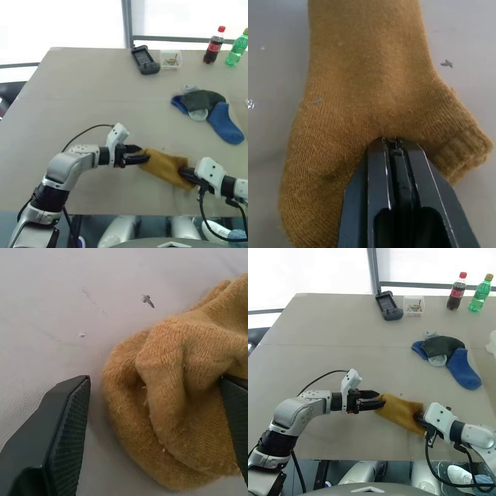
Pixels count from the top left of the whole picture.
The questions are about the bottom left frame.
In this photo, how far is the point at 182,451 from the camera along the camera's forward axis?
0.092 m

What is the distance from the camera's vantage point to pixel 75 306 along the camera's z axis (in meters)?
0.123

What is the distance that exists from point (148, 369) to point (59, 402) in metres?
0.033

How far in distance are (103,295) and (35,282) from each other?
0.108 feet

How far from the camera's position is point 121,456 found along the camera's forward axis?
9.7 cm

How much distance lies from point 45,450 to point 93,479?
31 millimetres

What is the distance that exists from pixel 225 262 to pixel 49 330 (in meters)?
0.178

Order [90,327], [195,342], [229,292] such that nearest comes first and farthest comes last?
1. [195,342]
2. [90,327]
3. [229,292]

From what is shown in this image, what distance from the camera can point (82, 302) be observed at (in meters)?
0.126

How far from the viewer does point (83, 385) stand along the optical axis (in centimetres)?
9.8

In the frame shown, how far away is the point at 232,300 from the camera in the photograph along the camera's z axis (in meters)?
0.155

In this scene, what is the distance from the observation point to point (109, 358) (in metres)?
0.108

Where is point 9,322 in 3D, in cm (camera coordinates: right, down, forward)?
(-4.4, -1.9, 10.4)

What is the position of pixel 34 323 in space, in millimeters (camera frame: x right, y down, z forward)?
(-36, -20, 109)

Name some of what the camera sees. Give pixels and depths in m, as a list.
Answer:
- bunched fabric (199, 381): 0.097 m

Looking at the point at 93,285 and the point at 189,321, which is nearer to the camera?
the point at 189,321

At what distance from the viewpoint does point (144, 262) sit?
166mm

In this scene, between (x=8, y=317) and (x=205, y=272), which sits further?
(x=205, y=272)
